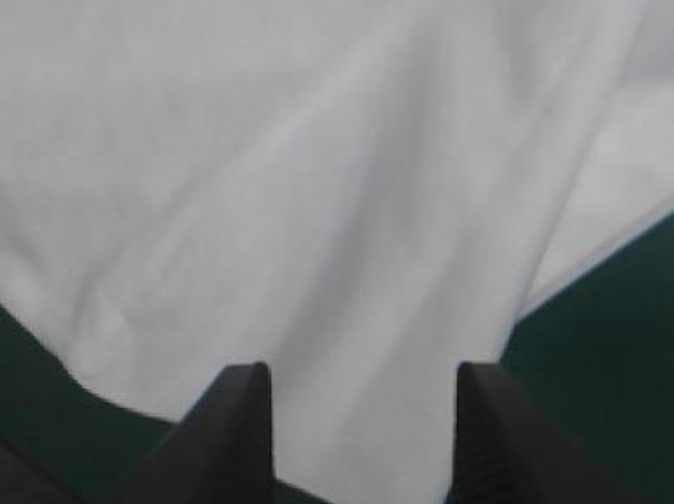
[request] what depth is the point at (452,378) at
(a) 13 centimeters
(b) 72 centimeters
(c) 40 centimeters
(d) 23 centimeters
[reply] d
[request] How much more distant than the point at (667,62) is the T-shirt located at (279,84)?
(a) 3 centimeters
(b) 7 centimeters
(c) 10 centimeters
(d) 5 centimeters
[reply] a
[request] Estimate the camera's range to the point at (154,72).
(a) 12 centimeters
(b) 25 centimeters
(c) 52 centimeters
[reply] b
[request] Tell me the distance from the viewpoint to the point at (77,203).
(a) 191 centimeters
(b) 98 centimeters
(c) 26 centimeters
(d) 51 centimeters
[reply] c
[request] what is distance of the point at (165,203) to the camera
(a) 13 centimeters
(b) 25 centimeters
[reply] b
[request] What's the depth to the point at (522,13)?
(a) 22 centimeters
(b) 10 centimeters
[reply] a
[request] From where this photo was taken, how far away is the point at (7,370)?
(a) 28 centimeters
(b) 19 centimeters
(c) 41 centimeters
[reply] a
